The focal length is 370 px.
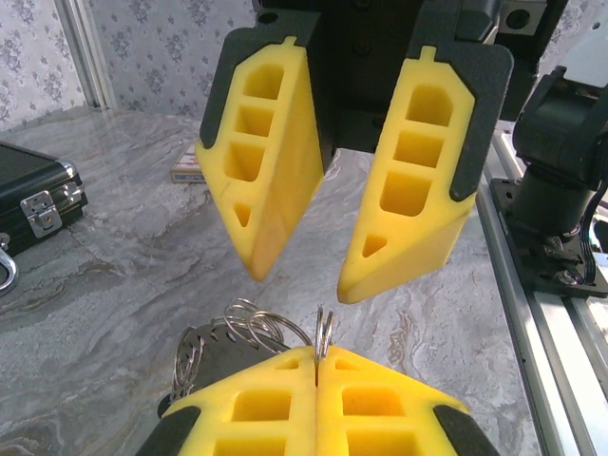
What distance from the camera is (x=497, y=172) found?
0.507 metres

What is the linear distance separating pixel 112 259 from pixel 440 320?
0.294m

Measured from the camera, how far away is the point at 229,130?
0.338ft

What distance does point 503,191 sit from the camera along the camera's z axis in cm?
44.5

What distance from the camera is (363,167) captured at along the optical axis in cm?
51.3

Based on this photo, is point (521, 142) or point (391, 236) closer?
point (391, 236)

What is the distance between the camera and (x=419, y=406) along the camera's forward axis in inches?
2.50

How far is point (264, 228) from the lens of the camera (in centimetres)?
10.0

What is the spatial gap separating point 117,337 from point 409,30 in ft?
0.902

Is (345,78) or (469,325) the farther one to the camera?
(469,325)

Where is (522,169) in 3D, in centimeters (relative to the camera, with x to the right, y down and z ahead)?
(29.5, -8.2, 51.1)

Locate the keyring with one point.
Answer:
[323, 332]

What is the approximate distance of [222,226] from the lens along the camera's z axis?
1.282 ft

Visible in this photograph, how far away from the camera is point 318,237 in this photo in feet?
1.248

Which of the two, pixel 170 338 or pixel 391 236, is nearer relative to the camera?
pixel 391 236

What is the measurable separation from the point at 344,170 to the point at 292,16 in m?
0.399

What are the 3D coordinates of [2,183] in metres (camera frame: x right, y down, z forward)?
(-0.270, -0.039, 0.324)

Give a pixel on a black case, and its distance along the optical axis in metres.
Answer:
(33, 190), 0.336 metres

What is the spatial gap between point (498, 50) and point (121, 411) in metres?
0.264
